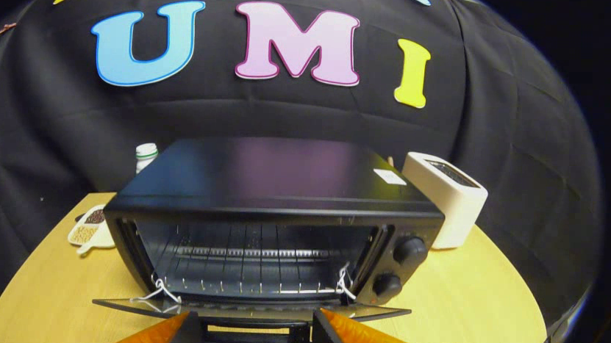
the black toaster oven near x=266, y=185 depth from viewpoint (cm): 21.9
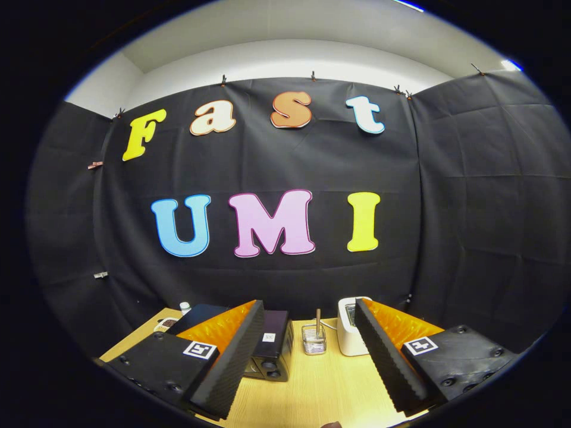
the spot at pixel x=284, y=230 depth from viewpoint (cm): 77.7
